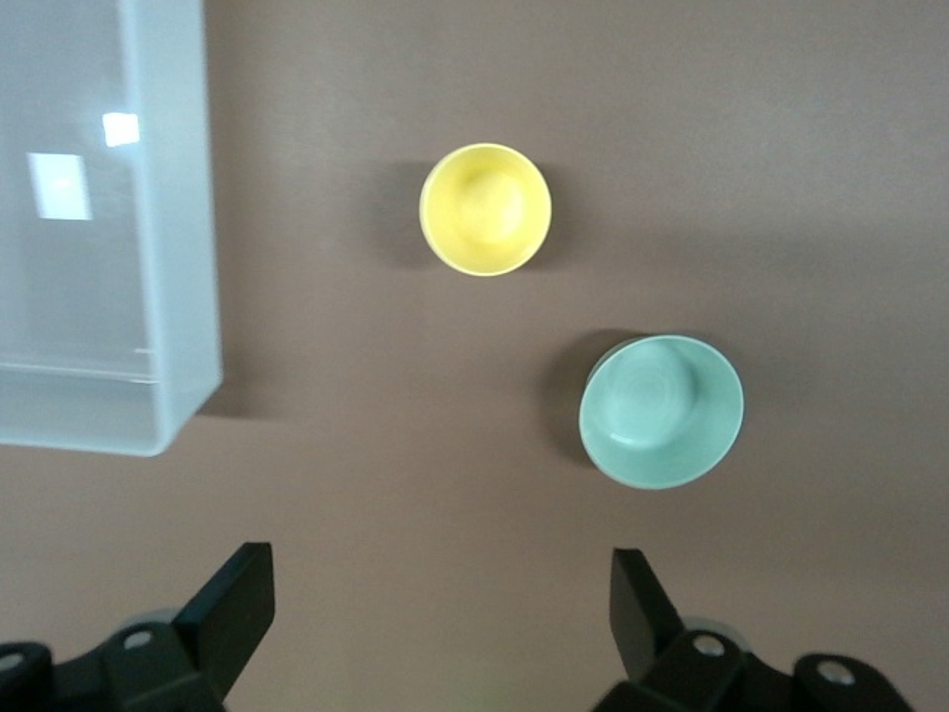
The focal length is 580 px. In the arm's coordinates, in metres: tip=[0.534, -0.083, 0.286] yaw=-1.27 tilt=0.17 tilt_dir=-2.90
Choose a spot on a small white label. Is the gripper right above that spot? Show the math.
Small white label: at (61, 193)
Going straight down, the gripper lands at: (469, 344)
Offset right in the image ~ -0.296 m
Offset up in the image ~ 0.120 m
Image right, in the arm's axes = (cos(yaw), sin(yaw)) = (cos(-1.27), sin(-1.27)) = (0.296, -0.955)
Image up, in the arm's axes = (-sin(yaw), cos(yaw)) = (0.955, 0.296)
Move = offset right * image right + offset up * image up = -0.296 * (0.296, -0.955) + 0.120 * (0.955, 0.296) = (0.027, 0.318) m
Target = tip + move = (0.534, -0.083) + (0.027, 0.318) = (0.561, 0.235) m
Length of the move = sqrt(0.027**2 + 0.318**2) = 0.319 m
Lined up (within 0.02 m)? 0.319 >= 0.02, so no
